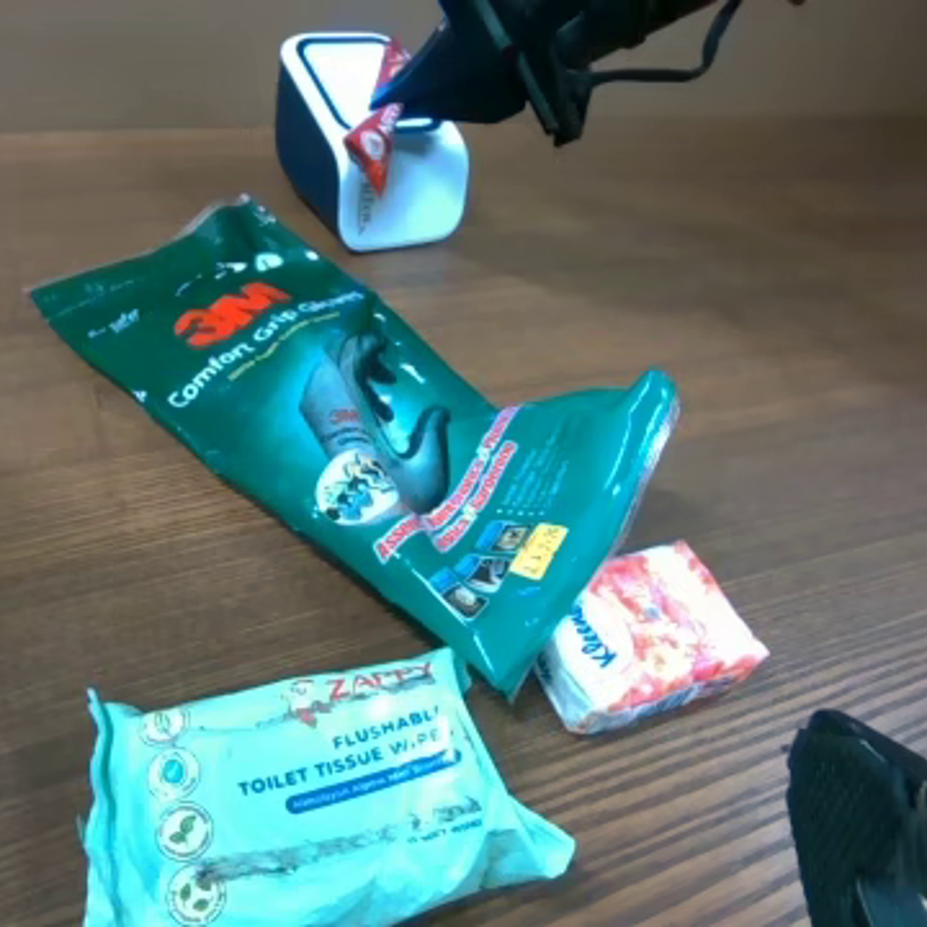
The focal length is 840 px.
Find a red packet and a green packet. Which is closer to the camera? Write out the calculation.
Red packet: pixel (369, 140), depth ~ 45.4 cm
Green packet: pixel (305, 807), depth ~ 22.1 cm
Comparison: 22.1 < 45.4
Closer to the camera: green packet
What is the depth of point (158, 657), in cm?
28.0
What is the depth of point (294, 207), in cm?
53.1
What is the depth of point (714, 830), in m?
0.261
